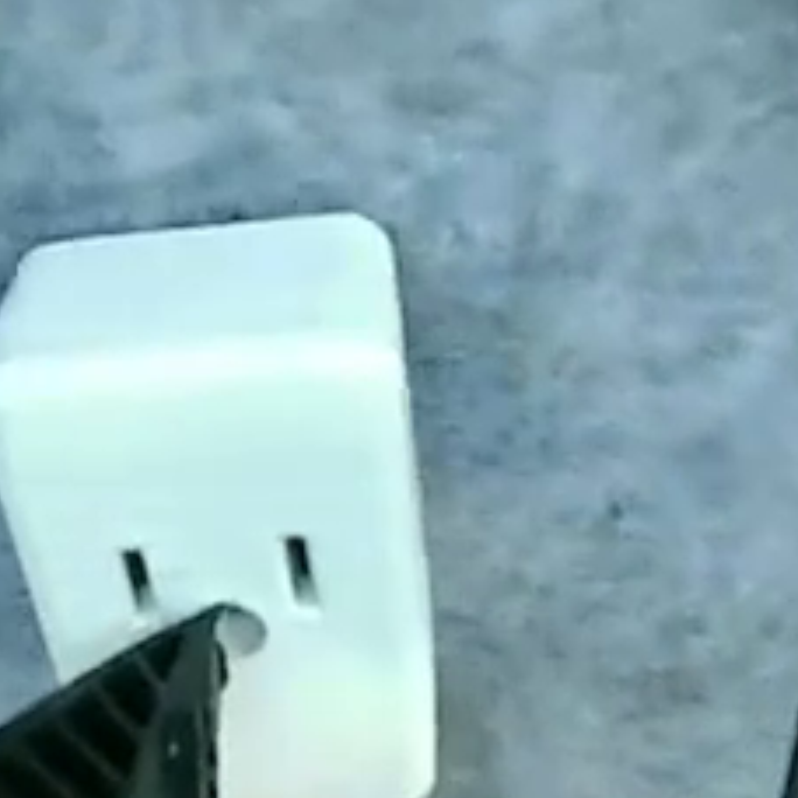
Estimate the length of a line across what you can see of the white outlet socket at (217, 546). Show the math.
Real size: about 3.4 cm
Edges: (22, 568), (422, 524)
Size in the image = sqrt((422 - 22)^2 + (568 - 524)^2) = 402 px
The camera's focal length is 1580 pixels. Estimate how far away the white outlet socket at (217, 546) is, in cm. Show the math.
Distance = focal length * real size / size in the image = 1580 * 3.4 / 402 = 13.4 cm
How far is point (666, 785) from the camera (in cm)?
18.6
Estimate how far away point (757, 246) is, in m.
0.146
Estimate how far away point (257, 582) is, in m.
0.135
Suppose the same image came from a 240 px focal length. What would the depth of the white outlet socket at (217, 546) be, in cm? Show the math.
Distance = focal length * real size / size in the image = 240 * 3.4 / 402 = 2.0 cm
